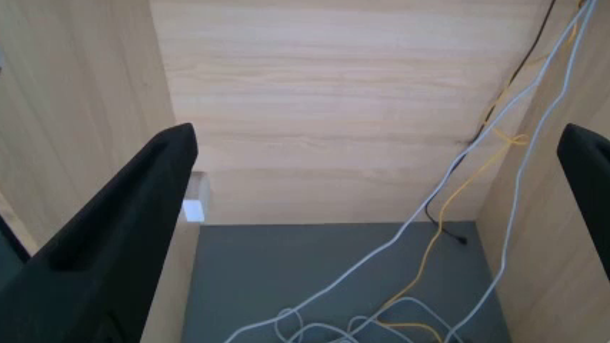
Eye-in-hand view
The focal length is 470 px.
Nearer to camera: the spot at (x=482, y=50), or the spot at (x=269, y=165)? Answer in a sentence.
Answer:
Of the spot at (x=482, y=50) and the spot at (x=269, y=165), the lower depth value goes to the spot at (x=482, y=50).
From the camera, how far is the spot at (x=522, y=132)? Answer in a sentence.
Answer:
The spot at (x=522, y=132) is at a depth of 1007 millimeters.
Which has the larger distance to the camera, the spot at (x=223, y=293) or the spot at (x=539, y=213)? Answer in a sentence.
Answer:
In this photo, of the spot at (x=223, y=293) and the spot at (x=539, y=213), the more distant one is the spot at (x=223, y=293).
What distance separates the spot at (x=522, y=132) from the spot at (x=482, y=50)? Answer in a sentence.
Answer:
The direct distance between the spot at (x=522, y=132) and the spot at (x=482, y=50) works out to 232 millimeters.
Determine the distance from the spot at (x=602, y=73) to the spot at (x=269, y=165). Answer in a sentence.
Answer:
Measured in 3D, the distance from the spot at (x=602, y=73) to the spot at (x=269, y=165) is 667 millimeters.
